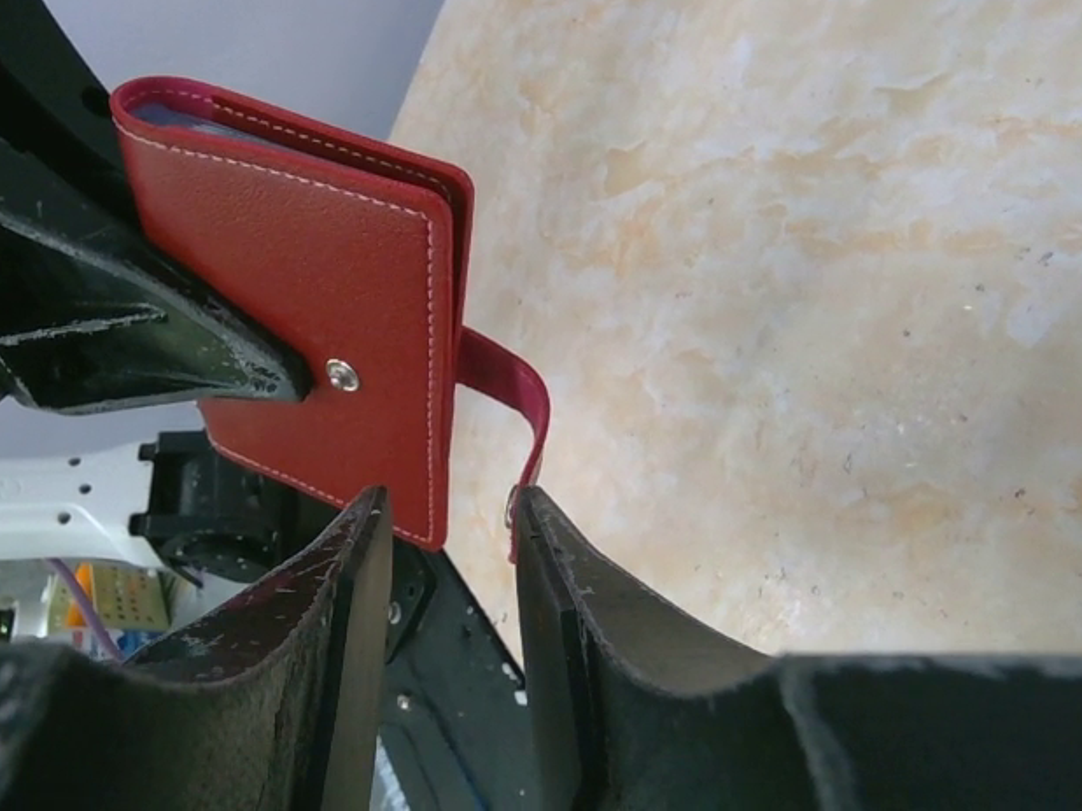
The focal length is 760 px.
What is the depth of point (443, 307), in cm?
13.8
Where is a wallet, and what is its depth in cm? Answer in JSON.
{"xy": [317, 219], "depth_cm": 13.6}
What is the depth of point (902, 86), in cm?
28.2
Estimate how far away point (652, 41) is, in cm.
40.6
